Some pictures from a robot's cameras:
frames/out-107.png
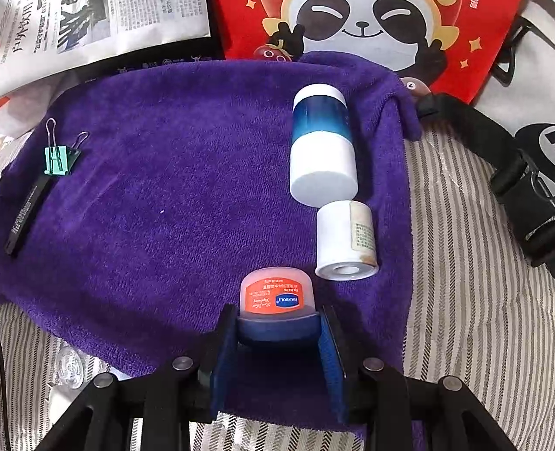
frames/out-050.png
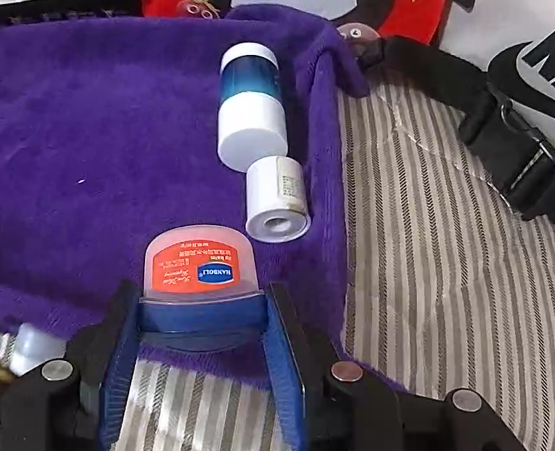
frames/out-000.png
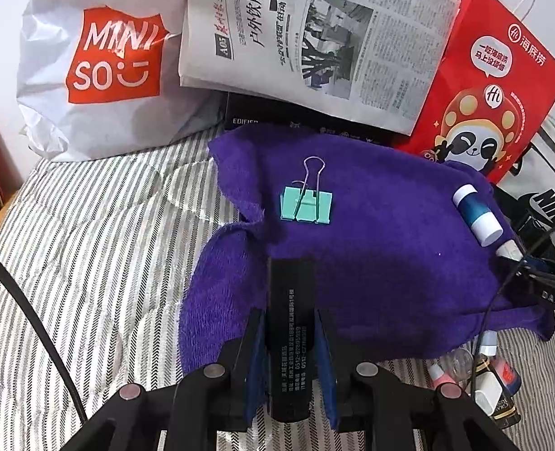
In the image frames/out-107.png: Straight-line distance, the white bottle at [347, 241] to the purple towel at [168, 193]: 0.116 m.
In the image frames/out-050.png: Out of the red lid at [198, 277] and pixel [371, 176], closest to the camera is the red lid at [198, 277].
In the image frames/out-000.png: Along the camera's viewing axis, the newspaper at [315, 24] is 0.205 m out.
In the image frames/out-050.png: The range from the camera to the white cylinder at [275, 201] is 0.178 m.
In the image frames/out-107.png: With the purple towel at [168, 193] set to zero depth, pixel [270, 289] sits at -0.050 m.
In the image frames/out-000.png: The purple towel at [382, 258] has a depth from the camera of 0.225 m.
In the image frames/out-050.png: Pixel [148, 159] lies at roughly 0.220 m from the camera.
